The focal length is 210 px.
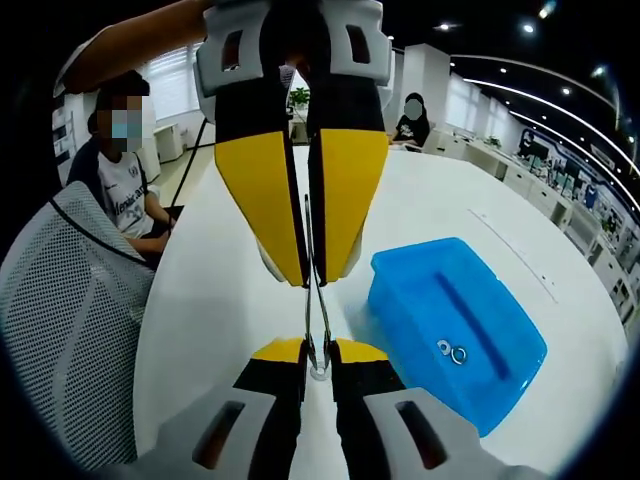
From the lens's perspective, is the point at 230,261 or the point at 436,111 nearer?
the point at 230,261

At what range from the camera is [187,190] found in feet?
6.73

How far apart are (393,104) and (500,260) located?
14.402 ft

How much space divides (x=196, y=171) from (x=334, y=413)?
3.27 metres

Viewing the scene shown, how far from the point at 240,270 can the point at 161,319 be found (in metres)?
0.10

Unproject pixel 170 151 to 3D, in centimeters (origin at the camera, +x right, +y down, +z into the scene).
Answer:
(-285.9, -176.0, 294.3)

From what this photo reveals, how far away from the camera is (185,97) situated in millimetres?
2774

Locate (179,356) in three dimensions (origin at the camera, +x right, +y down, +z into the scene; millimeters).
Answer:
(-121, 95, 131)

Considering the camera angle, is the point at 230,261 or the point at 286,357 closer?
the point at 286,357

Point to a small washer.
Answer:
(317,372)

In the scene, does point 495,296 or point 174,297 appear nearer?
point 495,296

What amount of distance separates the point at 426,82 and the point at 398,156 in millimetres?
3915

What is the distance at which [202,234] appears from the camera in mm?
261

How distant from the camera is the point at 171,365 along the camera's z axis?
12.2cm

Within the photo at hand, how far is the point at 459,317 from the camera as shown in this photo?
0.583ft

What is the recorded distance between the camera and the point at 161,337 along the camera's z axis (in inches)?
5.49

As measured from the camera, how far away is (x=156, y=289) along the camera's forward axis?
0.18 metres

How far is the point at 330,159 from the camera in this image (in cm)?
5.4
